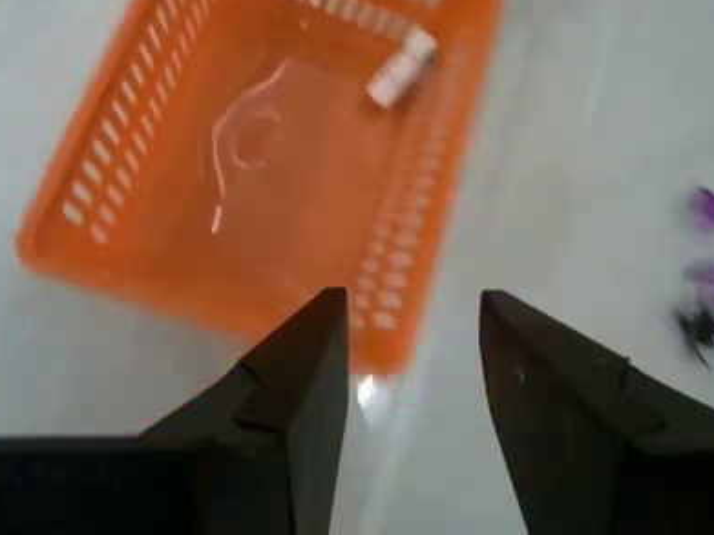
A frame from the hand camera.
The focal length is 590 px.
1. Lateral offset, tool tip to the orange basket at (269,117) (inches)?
1.9 inches to the left
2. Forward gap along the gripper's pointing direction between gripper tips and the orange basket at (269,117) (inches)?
5.4 inches
